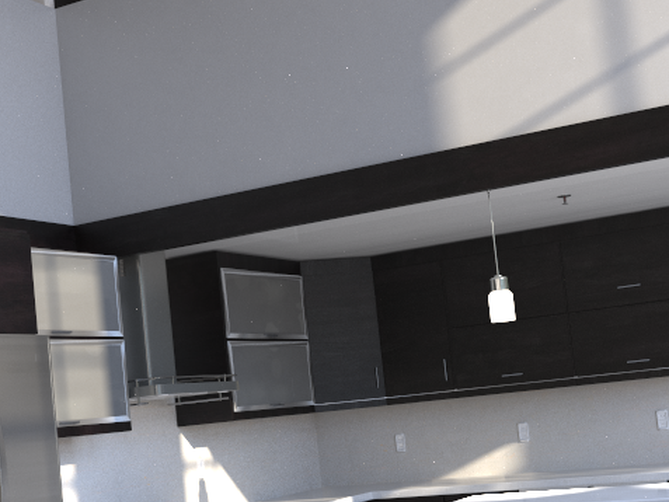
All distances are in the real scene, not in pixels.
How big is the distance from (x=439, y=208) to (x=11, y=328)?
7.37 ft

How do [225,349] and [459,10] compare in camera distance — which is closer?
[459,10]

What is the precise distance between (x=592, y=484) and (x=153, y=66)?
10.2 ft

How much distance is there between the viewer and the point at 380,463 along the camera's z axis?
7802 millimetres

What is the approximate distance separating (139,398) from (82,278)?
0.63 metres

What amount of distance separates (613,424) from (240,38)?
10.4 feet

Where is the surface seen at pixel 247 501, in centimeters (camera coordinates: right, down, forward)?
(-50, 145, 715)

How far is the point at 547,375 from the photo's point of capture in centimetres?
701

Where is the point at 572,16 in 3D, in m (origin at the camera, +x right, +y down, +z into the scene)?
(0.95, -0.93, 5.03)

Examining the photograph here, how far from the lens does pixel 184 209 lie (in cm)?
578

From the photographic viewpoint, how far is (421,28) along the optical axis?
5323mm

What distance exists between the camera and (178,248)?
6.46 metres

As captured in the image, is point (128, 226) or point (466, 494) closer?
point (128, 226)

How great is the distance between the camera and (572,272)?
6990mm

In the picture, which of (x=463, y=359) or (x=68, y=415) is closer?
(x=68, y=415)

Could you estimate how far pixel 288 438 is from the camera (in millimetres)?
7688

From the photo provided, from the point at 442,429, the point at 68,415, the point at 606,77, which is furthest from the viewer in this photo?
the point at 442,429

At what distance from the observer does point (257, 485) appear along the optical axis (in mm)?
7277

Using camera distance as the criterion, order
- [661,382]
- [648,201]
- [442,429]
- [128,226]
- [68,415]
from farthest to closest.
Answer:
[442,429]
[661,382]
[648,201]
[128,226]
[68,415]

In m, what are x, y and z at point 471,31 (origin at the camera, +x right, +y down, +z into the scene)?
(0.57, -0.91, 5.22)

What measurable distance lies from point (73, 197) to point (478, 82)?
7.02 feet

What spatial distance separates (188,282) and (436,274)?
1.55 metres

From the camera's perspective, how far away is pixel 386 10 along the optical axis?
5.41m
